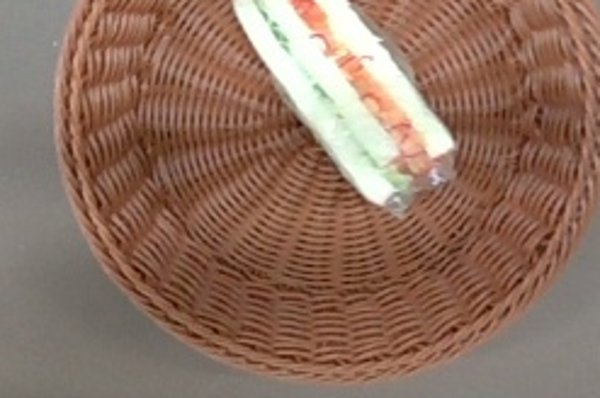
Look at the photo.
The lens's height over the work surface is 54 centimetres.
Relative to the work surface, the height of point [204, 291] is 3 centimetres.
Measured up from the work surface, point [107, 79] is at 4 centimetres.
